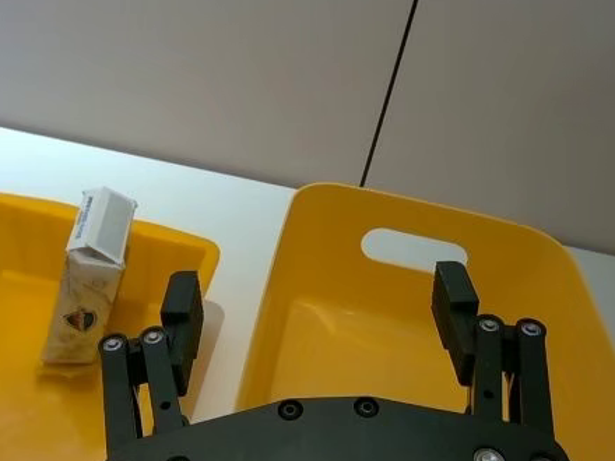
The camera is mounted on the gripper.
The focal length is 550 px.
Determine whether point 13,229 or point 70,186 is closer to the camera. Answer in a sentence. Of point 13,229 and point 70,186, the shallower in depth is point 13,229.
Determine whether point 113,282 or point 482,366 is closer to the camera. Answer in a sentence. Of point 113,282 and point 482,366, the shallower in depth is point 482,366.
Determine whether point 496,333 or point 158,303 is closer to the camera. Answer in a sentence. Of point 496,333 and point 158,303, the shallower in depth is point 496,333.
